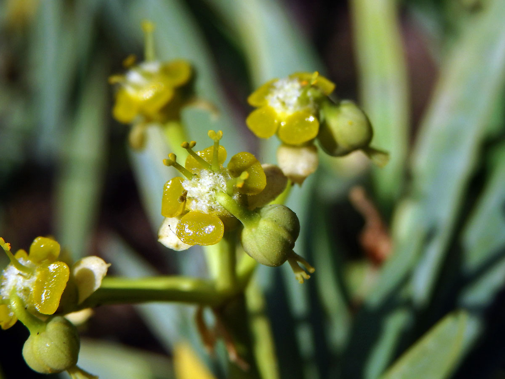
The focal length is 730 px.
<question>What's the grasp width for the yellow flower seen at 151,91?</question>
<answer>About 0.7 centimetres.</answer>
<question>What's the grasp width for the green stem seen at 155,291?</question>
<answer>About 0.2 centimetres.</answer>
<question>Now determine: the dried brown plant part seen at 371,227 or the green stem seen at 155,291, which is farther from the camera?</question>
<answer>The dried brown plant part.</answer>
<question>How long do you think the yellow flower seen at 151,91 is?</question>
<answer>About 1.1 centimetres.</answer>
